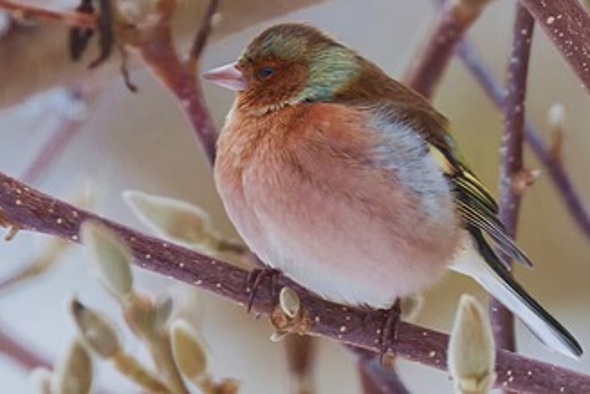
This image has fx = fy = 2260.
quick q: the bird at column 356, row 179 under 800 mm from the cam? Write 1 for yes and 0 for no.
Answer:
1
Distance of the point at column 258, row 174 from the lens?
Answer:
646 mm.
distance from camera to the point at column 332, row 85?
Answer:
678 mm.
How far apart, point to point, are the point at column 419, row 121 and the bird at column 356, row 179?
Answer:
27 mm.
Does the point at column 488, row 232 fall at a range of less than 300 mm from the camera? Write 1 for yes and 0 for no.
Answer:
0
What depth does the camera see the point at column 419, row 121 at?
Answer:
648 mm.
